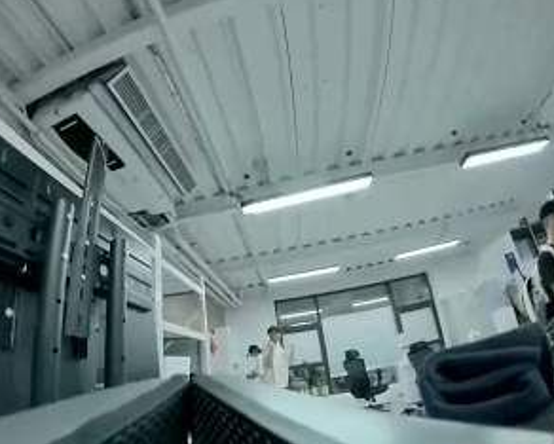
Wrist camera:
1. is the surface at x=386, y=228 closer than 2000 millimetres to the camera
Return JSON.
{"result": false}
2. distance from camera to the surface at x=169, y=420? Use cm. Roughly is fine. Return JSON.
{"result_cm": 8}
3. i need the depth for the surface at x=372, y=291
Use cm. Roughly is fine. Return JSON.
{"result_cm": 539}
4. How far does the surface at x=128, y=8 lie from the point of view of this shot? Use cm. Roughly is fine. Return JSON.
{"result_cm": 124}
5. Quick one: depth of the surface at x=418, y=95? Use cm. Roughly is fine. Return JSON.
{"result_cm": 237}
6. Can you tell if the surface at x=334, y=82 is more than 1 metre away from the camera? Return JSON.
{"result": true}
